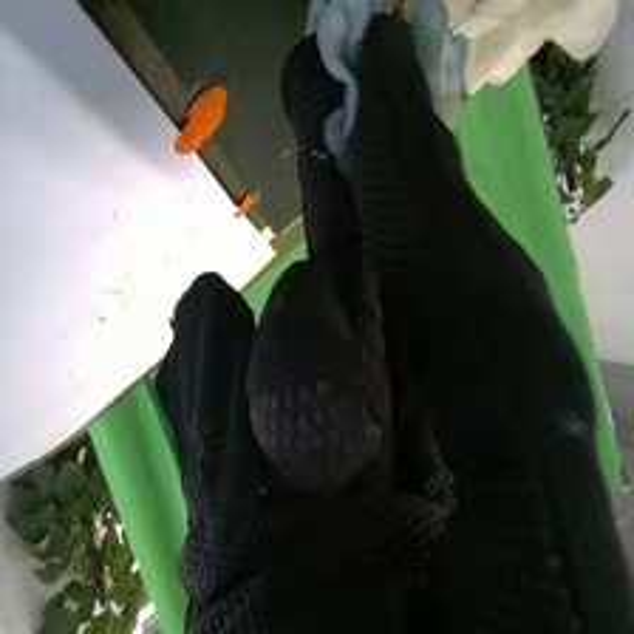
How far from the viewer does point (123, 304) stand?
197 millimetres

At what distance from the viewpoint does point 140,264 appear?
6.84 inches

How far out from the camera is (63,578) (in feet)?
7.842

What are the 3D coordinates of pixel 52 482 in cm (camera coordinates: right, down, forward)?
(-201.7, 71.2, 238.7)

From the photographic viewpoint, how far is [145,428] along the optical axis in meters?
1.287

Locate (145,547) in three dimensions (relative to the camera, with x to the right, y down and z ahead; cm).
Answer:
(-68.7, 51.7, 124.9)

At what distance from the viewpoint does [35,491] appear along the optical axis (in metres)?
2.343

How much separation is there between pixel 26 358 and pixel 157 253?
0.077 metres

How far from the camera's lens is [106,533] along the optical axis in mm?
2523

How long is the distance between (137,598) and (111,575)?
220 millimetres

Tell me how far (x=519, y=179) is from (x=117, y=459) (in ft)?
5.553

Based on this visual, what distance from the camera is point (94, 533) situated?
2.491 meters

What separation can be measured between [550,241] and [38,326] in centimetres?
152.9

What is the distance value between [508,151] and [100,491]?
118.57 inches

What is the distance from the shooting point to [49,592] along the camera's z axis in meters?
2.327

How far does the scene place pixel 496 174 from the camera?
48.21 inches

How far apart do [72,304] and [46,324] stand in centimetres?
1.5

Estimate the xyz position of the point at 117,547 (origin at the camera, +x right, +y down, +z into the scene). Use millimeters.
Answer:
(-1622, 1050, 2537)
